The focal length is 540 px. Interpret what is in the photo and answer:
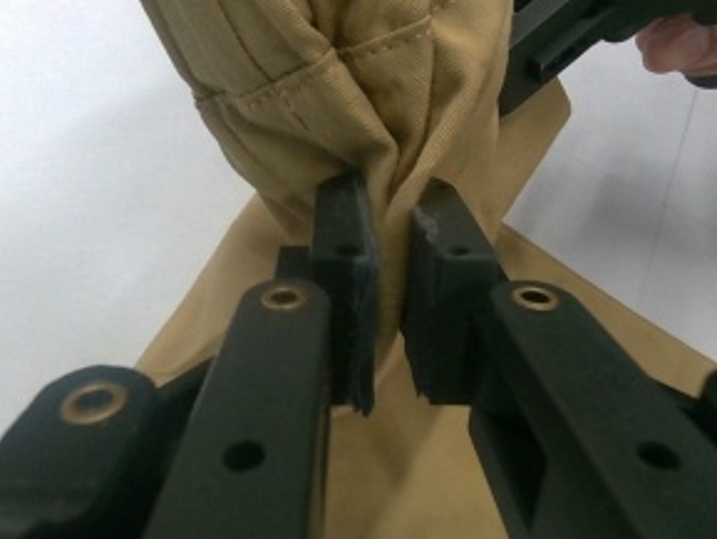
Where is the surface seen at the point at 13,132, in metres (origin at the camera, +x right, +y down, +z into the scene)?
(-0.149, -0.059, 0.227)

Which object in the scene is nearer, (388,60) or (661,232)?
(388,60)

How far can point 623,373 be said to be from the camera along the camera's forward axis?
0.064 meters

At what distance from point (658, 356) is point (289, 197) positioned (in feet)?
0.560

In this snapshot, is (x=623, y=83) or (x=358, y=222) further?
(x=623, y=83)

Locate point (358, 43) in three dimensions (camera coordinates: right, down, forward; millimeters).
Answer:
(0, -41, 97)

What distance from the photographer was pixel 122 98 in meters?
0.252

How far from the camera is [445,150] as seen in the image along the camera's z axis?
0.105 m

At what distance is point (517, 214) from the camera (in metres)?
0.256

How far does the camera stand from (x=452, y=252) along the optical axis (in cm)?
8.6

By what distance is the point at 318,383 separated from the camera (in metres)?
0.063

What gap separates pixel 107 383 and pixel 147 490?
0.014 m

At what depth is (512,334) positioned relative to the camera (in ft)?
0.233

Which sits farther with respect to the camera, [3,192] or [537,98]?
[3,192]

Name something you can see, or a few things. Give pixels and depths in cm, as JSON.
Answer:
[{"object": "tan cloth", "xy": [363, 85], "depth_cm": 10.0}]

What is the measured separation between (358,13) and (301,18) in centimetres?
1.1

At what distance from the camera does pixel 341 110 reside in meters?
0.097

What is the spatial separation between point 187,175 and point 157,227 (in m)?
0.031
